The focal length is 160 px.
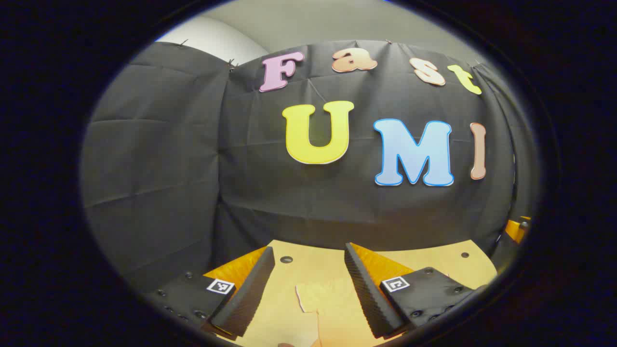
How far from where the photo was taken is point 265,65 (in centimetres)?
72.5

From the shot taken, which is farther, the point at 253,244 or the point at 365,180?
the point at 253,244

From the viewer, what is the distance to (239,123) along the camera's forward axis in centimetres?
80.6

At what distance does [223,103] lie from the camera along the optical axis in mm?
831

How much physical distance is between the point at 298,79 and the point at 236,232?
3.664 feet

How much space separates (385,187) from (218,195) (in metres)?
0.983

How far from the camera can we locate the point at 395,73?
506 millimetres

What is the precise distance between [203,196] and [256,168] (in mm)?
411

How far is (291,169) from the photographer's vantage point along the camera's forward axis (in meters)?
0.736

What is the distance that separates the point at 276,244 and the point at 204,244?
0.507m

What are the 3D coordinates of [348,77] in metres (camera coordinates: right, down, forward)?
(0.190, -0.574, 0.597)

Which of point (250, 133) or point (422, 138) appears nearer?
point (422, 138)

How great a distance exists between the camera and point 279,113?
28.82 inches

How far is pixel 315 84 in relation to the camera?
0.656m

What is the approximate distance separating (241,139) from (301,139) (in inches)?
14.80

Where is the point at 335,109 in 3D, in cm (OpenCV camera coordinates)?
(11.6, -36.6, 64.5)

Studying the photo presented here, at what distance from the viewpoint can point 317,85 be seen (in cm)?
65.3

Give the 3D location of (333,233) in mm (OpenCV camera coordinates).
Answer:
(114, 301, 700)

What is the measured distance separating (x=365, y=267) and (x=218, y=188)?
103.5 centimetres

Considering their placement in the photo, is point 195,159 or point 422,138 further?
point 195,159

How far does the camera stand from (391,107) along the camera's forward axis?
1.807 feet
